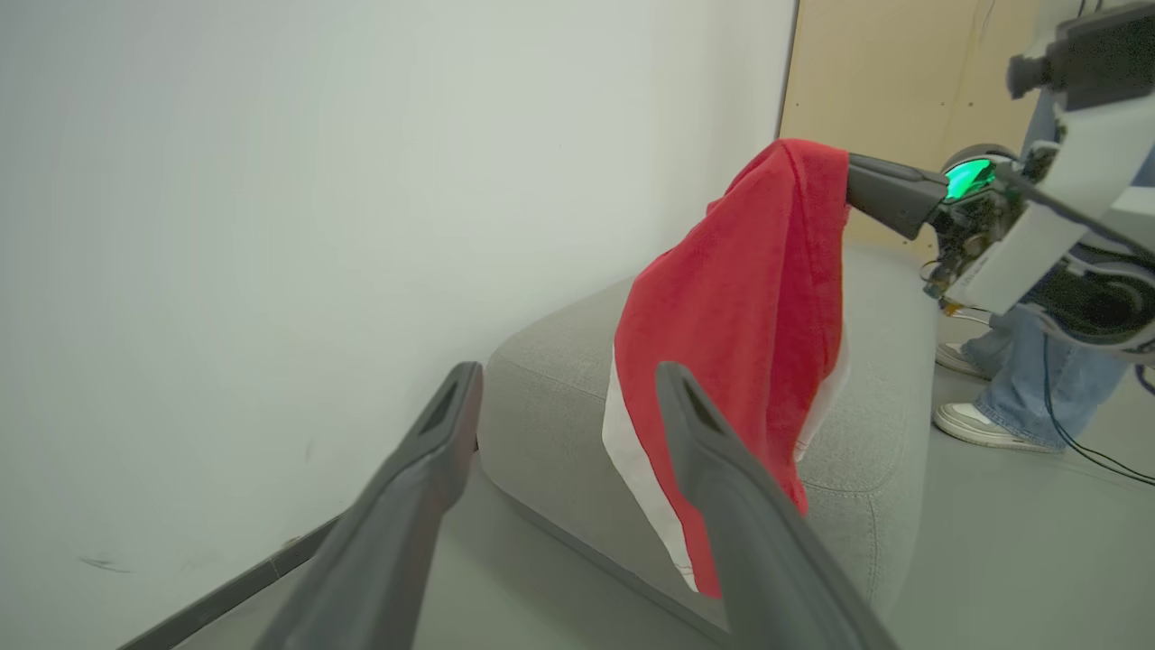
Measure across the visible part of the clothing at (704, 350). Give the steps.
True span ~ 14.6 cm
Edge pixels: (619, 324), (836, 391)
Span in the image = sqrt((836 - 619)**2 + (391 - 324)**2) = 227 px
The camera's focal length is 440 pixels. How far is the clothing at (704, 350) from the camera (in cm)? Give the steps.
Distance = focal length * true span / span in the image = 440 * 14.6 / 227 = 28.3 cm
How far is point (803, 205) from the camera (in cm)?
23.5
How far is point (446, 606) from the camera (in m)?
0.667
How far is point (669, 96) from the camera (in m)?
1.200
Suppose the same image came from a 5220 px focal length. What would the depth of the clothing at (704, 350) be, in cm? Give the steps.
Distance = focal length * true span / span in the image = 5220 * 14.6 / 227 = 335.7 cm
